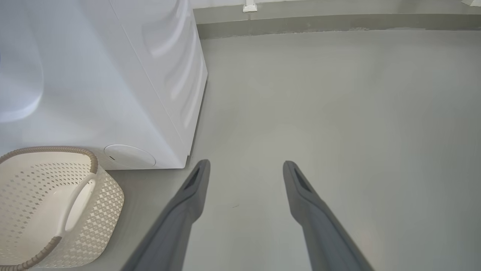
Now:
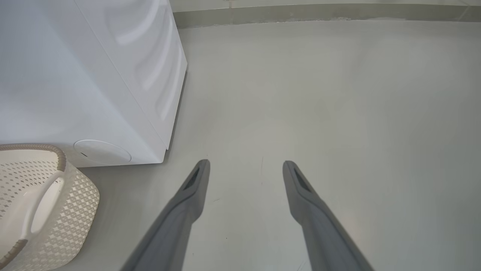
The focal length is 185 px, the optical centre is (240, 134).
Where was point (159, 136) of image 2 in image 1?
[182, 142]
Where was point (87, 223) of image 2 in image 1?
[112, 224]
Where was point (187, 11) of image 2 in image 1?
[208, 23]
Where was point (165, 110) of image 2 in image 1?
[188, 118]
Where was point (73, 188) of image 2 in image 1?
[103, 189]
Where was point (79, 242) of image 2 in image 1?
[105, 242]
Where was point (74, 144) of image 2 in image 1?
[105, 148]
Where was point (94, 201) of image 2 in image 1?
[120, 203]
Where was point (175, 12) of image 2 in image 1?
[198, 24]
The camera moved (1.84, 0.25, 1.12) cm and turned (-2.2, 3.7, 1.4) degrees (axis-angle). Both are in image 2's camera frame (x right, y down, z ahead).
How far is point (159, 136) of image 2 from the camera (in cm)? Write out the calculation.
Same point in image 1: (182, 142)
Lens distortion: small
Corrected for the turn = (182, 142) rotated by (2.2, -3.7, -1.4) degrees = (169, 137)
Shift in x = 169 - 159 = 10 px
Pixels from centre = 169 - 240 = -71 px
Depth = (focal length * move right - pixels from centre * move ahead) / shift = (185 * 1.84 - (-71) * 1.12) / 10 = (340.4 - (-79.52)) / 10 = 419.92 / 10 = 42.0 cm
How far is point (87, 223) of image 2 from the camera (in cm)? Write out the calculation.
Same point in image 1: (112, 224)
Lens distortion: too large to triangulate
Depth by eye: about 35.3 cm
